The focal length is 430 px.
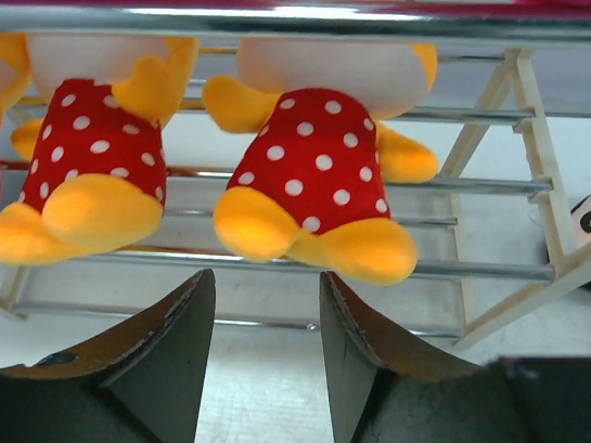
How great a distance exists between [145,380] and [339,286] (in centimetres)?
6.4

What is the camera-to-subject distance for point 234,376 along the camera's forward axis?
397mm

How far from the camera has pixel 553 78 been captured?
540 millimetres

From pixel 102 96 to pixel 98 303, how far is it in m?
0.274

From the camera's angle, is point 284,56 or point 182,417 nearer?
point 182,417

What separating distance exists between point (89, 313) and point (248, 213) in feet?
1.002

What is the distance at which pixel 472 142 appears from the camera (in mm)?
403

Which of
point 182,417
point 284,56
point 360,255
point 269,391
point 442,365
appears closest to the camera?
point 442,365

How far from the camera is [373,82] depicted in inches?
8.74

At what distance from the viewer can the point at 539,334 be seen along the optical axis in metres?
0.417

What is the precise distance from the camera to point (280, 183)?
20.5 centimetres

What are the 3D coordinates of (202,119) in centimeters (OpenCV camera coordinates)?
(-11.8, -12.8, 53.6)

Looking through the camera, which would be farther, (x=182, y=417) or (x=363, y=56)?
(x=363, y=56)

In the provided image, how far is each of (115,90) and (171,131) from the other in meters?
0.311

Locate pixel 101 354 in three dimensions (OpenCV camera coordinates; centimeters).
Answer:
(-3.5, 2.4, 7.5)

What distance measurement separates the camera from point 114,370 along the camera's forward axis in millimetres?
65

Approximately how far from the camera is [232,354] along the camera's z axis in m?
0.407

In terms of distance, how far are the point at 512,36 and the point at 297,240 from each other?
127 mm

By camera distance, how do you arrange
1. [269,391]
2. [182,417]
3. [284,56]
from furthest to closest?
1. [269,391]
2. [284,56]
3. [182,417]

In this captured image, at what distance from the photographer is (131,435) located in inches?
2.68

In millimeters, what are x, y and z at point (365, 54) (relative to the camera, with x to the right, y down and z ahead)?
(35, -83, 215)

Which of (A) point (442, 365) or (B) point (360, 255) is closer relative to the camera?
(A) point (442, 365)
